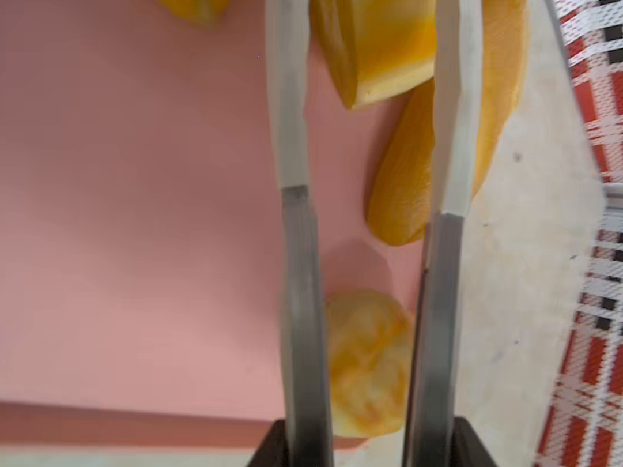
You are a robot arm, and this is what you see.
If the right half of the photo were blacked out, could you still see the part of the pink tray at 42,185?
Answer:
yes
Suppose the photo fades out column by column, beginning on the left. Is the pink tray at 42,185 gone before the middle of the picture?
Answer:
yes
